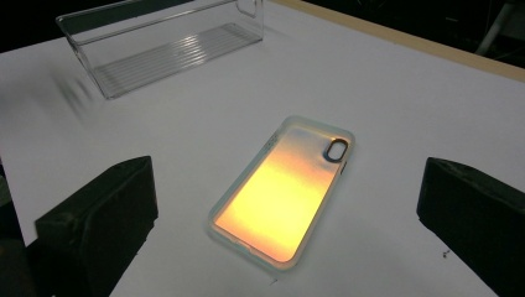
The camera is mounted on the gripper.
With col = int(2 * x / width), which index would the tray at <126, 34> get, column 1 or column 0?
column 0
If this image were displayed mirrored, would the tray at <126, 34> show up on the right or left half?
right
